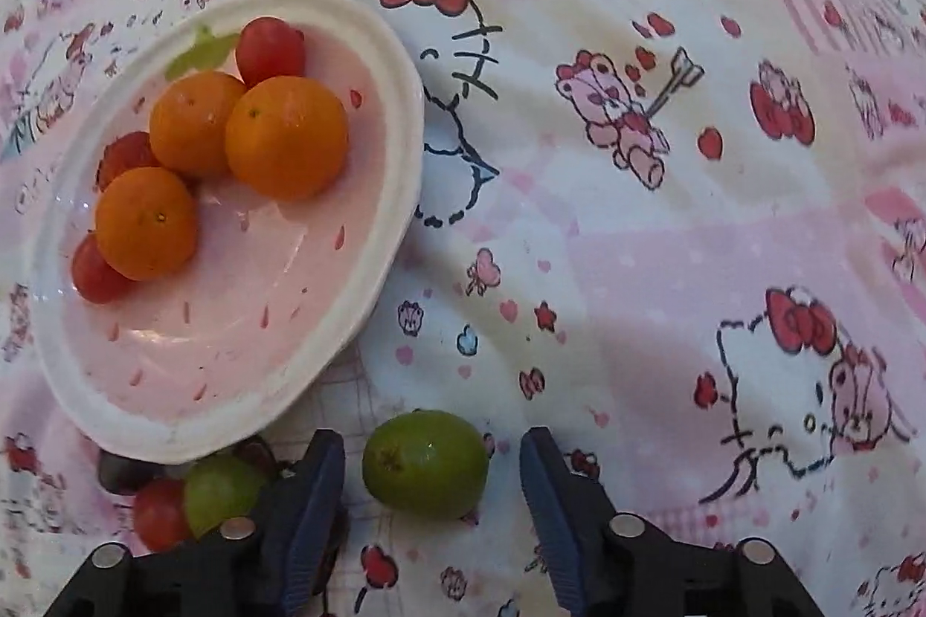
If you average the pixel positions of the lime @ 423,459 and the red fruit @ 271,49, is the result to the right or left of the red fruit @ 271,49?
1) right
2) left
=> 1)
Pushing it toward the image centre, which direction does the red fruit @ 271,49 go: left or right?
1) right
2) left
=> 1)
